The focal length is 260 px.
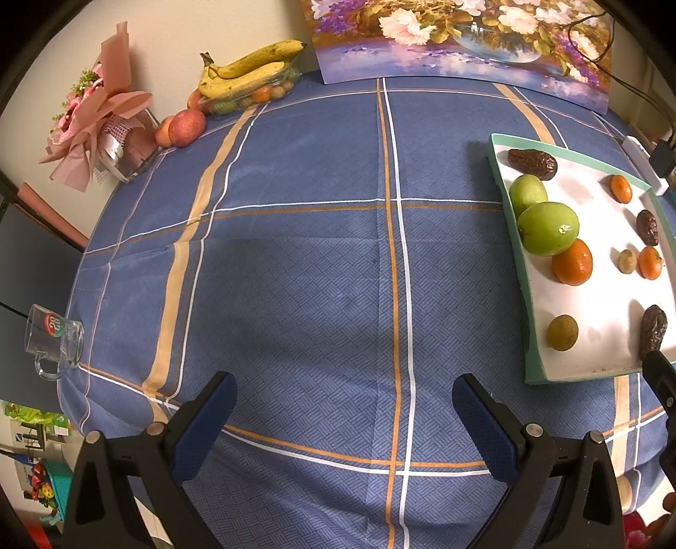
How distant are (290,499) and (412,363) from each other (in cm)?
13.5

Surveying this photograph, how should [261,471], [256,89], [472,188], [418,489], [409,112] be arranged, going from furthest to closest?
[256,89] > [409,112] > [472,188] > [261,471] > [418,489]

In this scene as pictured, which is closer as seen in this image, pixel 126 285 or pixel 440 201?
pixel 440 201

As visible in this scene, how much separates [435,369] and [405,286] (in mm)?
64

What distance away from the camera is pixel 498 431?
0.212 ft

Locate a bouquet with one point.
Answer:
[90, 114]

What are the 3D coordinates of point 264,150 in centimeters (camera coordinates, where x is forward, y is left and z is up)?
(28.1, 9.8, 18.7)

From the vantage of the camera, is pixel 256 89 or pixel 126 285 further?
pixel 256 89

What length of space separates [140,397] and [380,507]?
252mm

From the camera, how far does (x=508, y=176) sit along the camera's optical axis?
0.651 ft

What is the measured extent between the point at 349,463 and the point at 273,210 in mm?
228

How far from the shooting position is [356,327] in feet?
0.601

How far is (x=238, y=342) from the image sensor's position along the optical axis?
197 mm

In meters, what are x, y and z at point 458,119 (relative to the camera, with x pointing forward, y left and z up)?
(0.237, -0.142, 0.215)

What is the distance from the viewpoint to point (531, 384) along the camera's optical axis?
133mm

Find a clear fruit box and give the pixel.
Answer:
(243,101)

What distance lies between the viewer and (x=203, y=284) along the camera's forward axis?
0.745 ft

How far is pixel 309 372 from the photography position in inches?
7.00

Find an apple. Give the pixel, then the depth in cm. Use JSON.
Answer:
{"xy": [186, 127], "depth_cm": 32.7}

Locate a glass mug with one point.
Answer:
[52, 338]

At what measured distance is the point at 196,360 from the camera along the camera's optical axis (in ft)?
0.657
